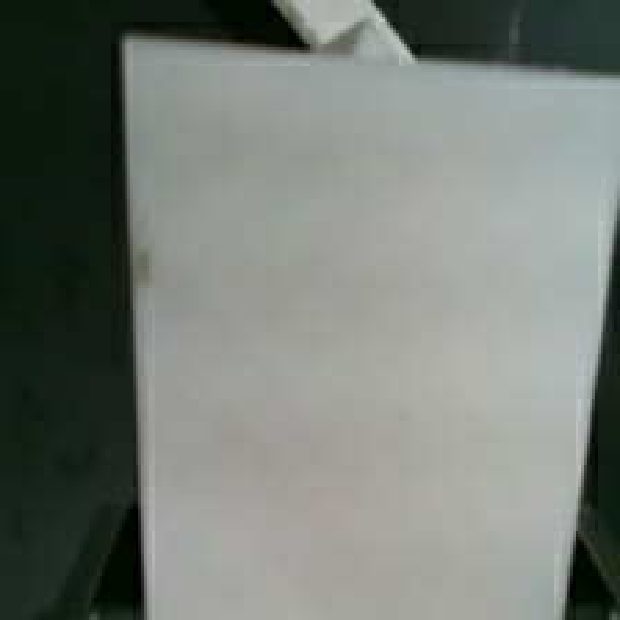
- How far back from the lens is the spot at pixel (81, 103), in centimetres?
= 21
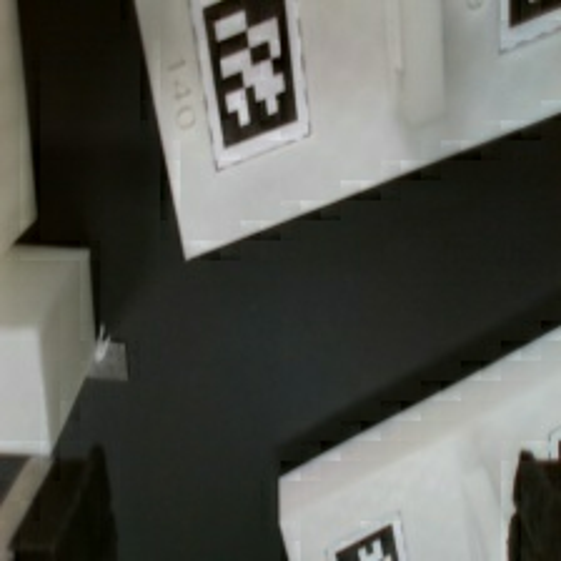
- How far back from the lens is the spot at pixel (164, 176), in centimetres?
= 12
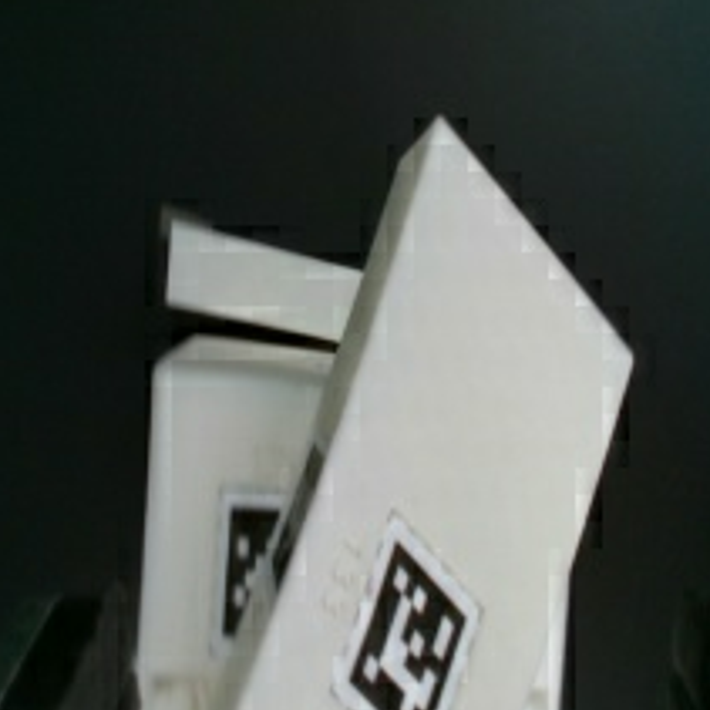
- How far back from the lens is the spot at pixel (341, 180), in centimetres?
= 28
